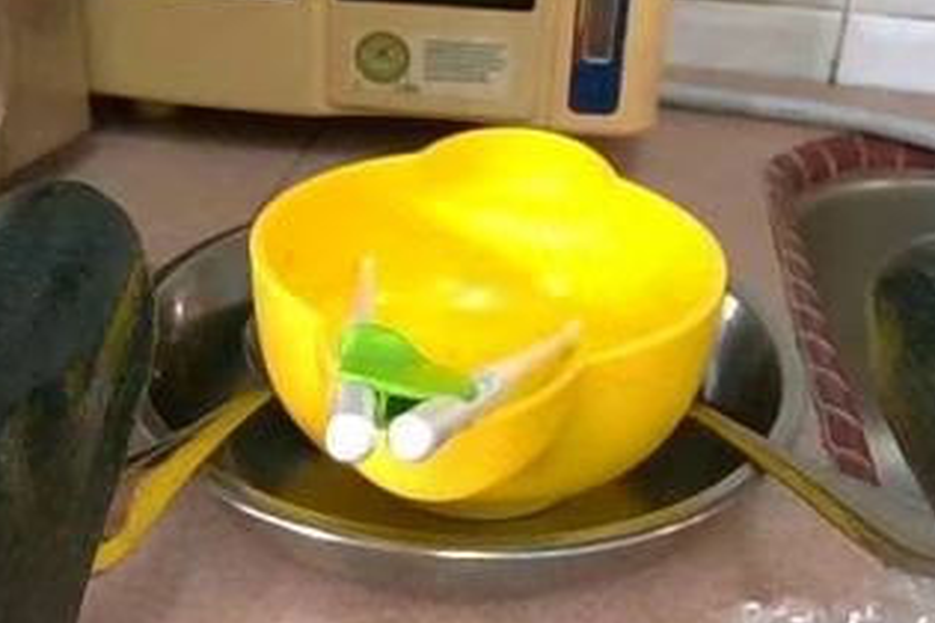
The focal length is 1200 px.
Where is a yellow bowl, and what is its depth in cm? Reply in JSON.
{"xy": [485, 310], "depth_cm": 30.8}
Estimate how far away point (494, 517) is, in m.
0.240
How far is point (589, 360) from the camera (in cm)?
22.2
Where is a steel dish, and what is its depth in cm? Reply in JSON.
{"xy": [230, 461], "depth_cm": 24.6}
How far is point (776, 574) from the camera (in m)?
0.256
